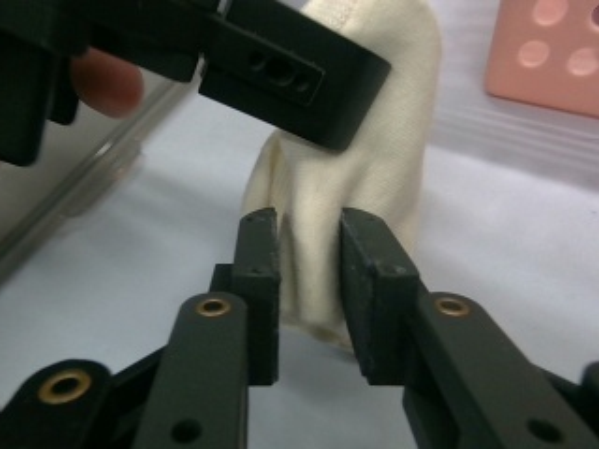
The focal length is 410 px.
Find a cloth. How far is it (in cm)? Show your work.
Pixel: (307, 182)
Opposite edges: (261, 155), (419, 178)
Span in the image = √((419 − 261)² + (178 − 155)²) = 160 px
Real span ≈ 3.8 cm
Distance = focal length × real span / span in the image = 410 × 3.8 / 160 = 9.7 cm
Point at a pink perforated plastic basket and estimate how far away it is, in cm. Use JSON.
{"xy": [581, 55], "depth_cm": 12.9}
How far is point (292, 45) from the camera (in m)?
0.080
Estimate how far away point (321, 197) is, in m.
0.092
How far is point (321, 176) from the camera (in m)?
0.091
